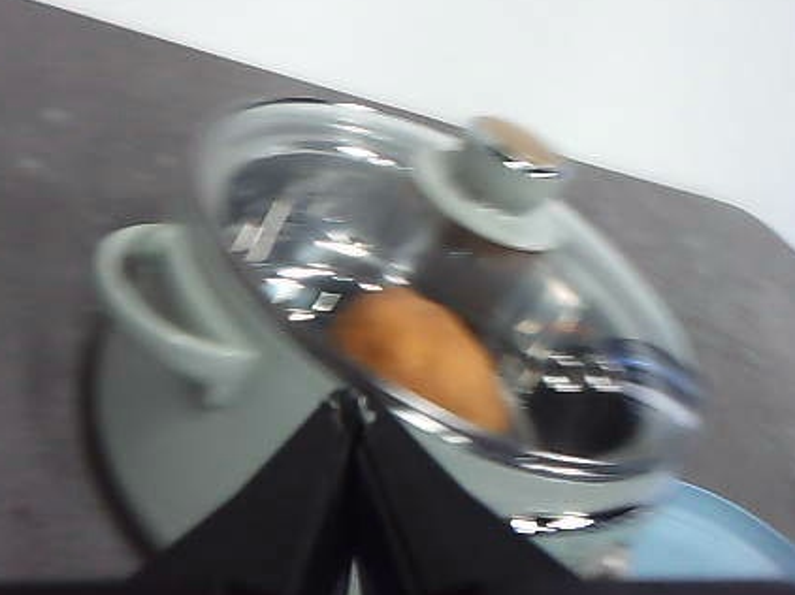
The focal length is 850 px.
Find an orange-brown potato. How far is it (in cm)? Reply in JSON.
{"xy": [422, 353], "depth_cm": 35.9}
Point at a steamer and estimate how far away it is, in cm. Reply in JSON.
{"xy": [189, 415], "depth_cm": 29.5}
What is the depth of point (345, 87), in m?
0.899
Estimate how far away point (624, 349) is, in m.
0.409
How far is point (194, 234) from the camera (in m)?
0.303
